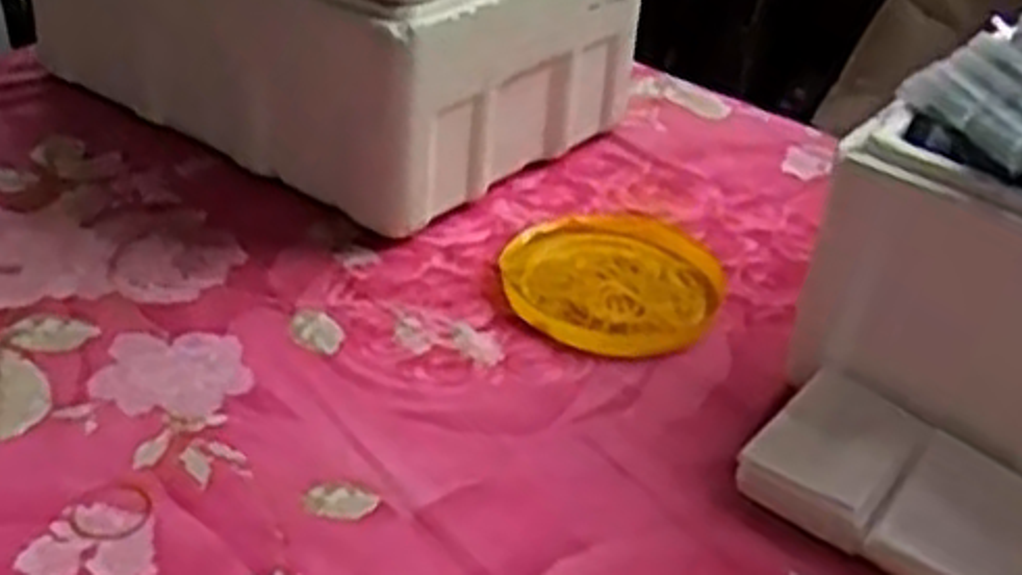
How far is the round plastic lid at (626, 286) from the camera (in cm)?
80.7
